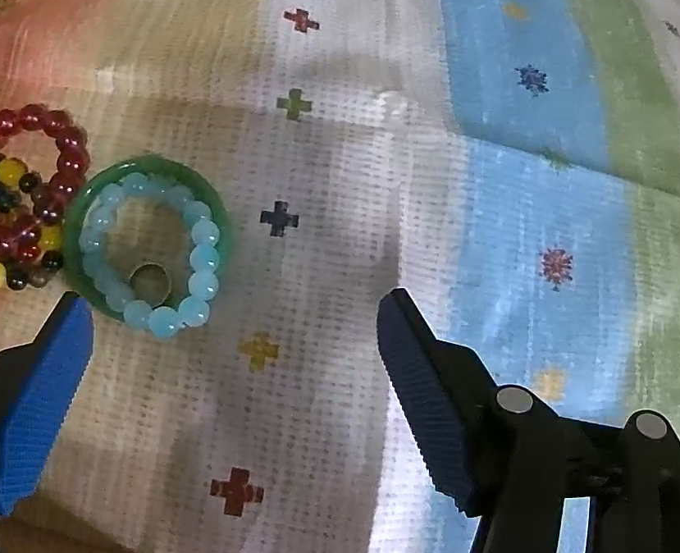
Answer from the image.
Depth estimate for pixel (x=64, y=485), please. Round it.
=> 7 in
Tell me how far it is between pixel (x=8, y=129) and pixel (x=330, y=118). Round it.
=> 6 in
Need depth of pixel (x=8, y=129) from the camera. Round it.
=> 8 in
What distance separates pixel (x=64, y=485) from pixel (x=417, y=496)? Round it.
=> 6 in
